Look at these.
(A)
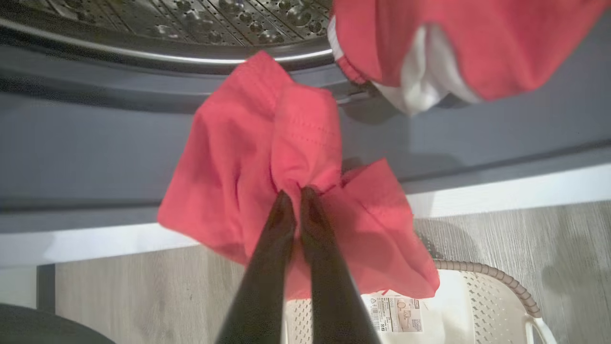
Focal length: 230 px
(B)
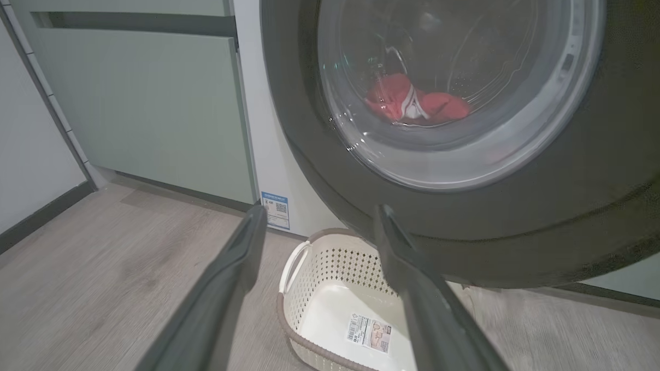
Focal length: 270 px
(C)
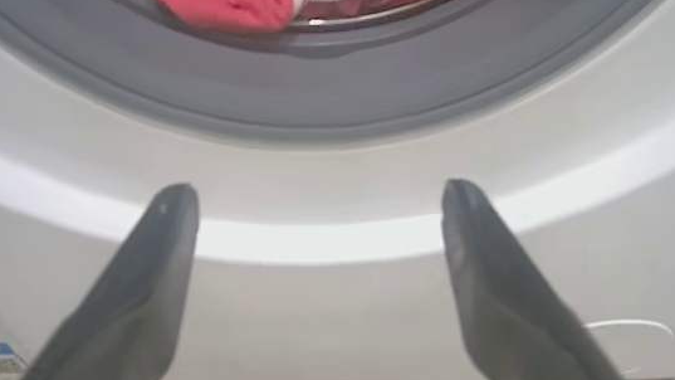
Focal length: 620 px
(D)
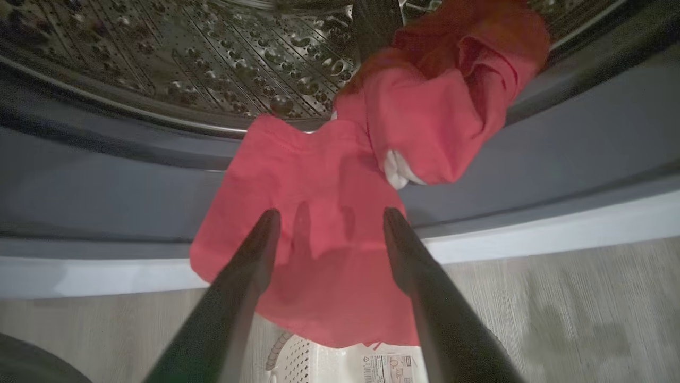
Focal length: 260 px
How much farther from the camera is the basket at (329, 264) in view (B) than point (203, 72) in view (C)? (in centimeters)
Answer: 28.8cm
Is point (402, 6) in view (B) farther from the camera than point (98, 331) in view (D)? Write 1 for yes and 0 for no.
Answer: 0
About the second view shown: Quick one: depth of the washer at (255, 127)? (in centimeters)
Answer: around 55.5cm
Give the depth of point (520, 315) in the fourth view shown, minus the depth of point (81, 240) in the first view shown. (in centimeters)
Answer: 31.3cm
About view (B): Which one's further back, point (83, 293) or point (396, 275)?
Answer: point (83, 293)
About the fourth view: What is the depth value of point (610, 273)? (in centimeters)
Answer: around 49.8cm
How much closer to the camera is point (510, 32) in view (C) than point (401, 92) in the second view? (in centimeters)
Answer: 21.1cm
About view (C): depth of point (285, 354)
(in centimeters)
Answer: around 46.8cm
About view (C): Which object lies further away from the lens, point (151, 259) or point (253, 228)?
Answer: point (253, 228)
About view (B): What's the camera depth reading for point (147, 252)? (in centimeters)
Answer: around 69.1cm
